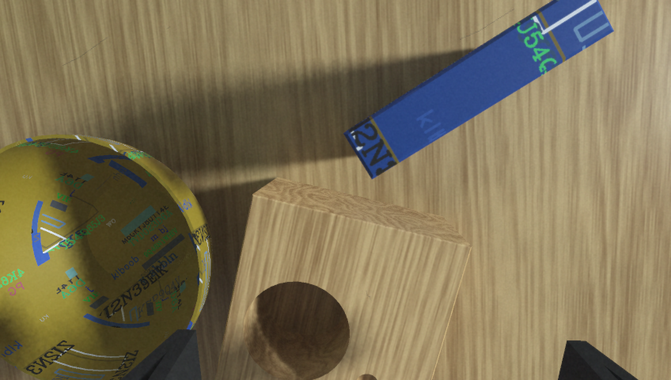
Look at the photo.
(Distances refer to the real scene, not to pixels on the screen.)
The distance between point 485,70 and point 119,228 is 16.4 cm.
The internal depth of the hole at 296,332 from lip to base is 3.3 cm.
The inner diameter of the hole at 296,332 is 3.7 cm.
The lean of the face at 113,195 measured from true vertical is 90 deg.
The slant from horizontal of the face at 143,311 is 50 deg.
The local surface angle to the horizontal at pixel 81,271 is 43 deg.
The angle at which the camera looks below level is 81 deg.
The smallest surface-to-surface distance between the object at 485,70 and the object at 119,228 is 5.9 cm.
